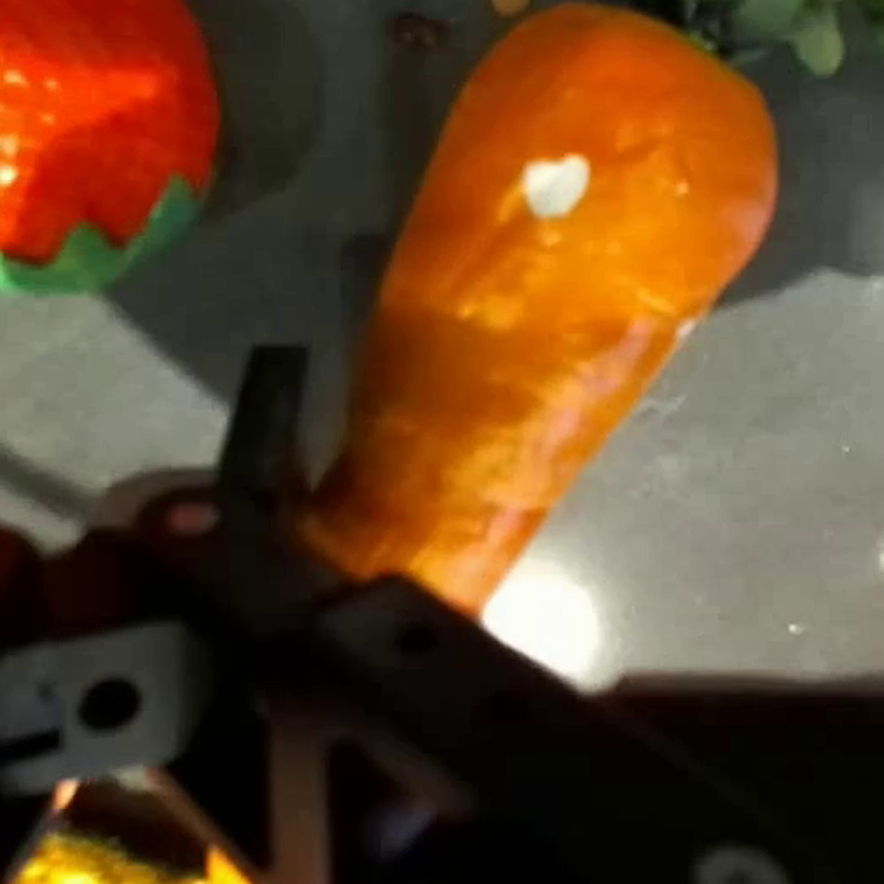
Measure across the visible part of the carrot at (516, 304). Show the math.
True span ≈ 3.4 cm
Opposite edges: (406, 226), (642, 392)
Span in the image = √((642 - 406)² + (392 - 226)²) = 289 px
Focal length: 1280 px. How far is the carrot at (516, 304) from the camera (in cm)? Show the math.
Depth = focal length × true span / span in the image = 1280 × 3.4 / 289 = 15.1 cm
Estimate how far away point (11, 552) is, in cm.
10.8
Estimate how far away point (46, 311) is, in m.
0.19
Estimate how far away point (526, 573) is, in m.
0.21
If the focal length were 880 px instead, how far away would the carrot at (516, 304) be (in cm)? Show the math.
Depth = focal length × true span / span in the image = 880 × 3.4 / 289 = 10.4 cm
